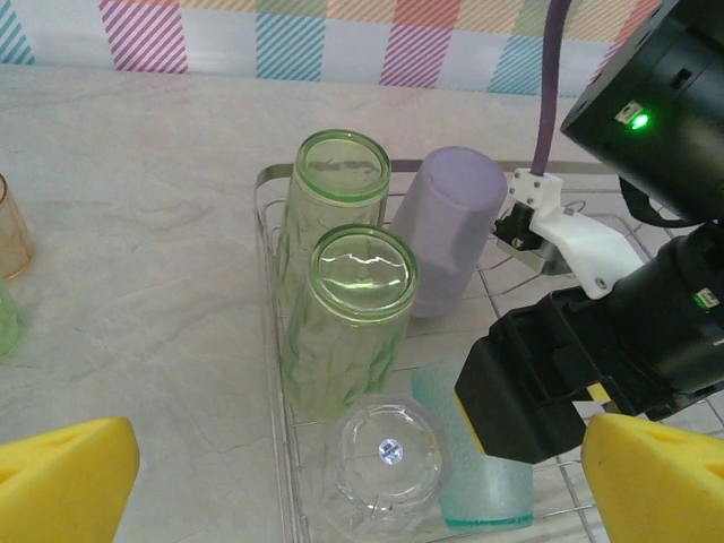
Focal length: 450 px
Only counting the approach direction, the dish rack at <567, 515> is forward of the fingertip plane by 6 in.
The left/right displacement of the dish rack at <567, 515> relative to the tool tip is 6 in to the right.
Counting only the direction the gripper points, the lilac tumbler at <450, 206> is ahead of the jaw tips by 8 in.
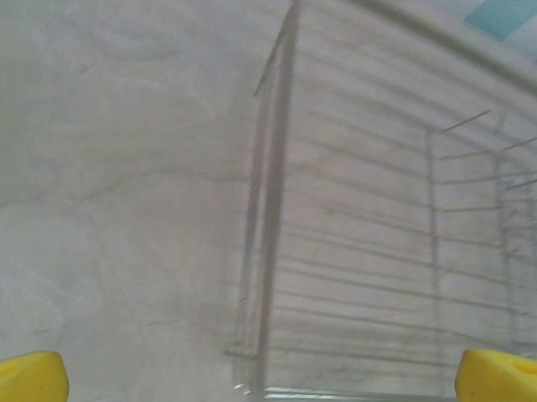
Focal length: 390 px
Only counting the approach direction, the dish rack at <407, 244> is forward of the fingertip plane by 11 in.
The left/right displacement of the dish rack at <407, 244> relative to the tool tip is 6 in to the right.
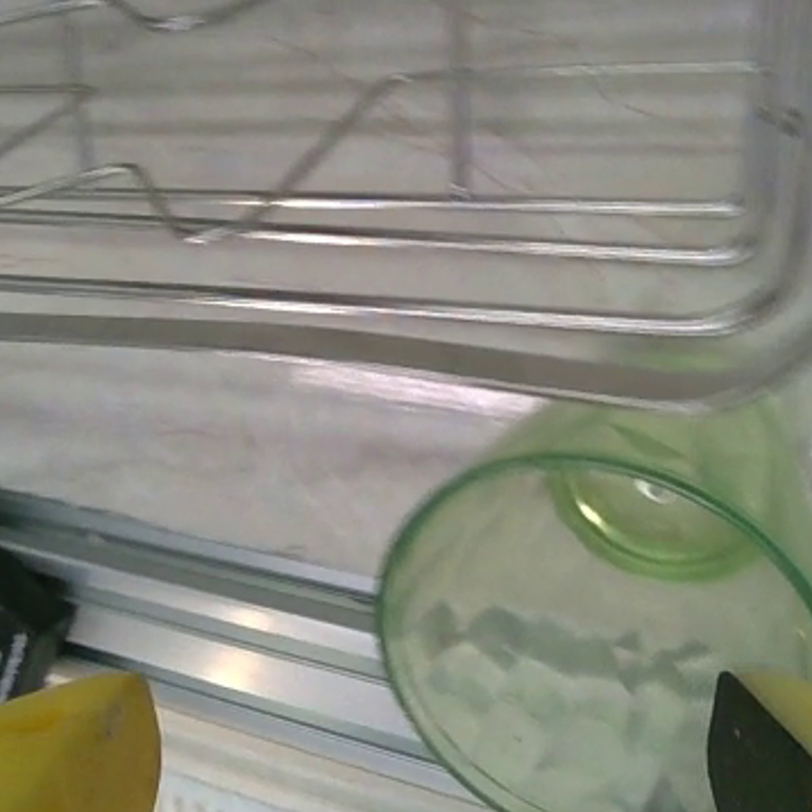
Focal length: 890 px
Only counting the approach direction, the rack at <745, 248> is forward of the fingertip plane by 5 in.
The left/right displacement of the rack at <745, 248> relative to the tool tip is 3 in to the right.
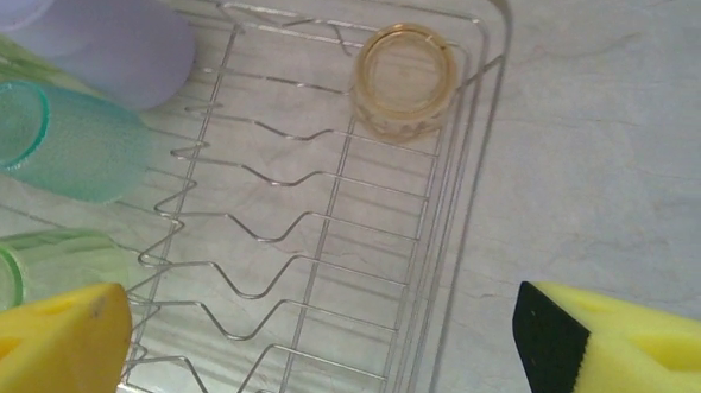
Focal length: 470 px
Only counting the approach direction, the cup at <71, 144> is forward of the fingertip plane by 7 in.
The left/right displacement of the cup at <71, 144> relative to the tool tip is 6 in to the left.
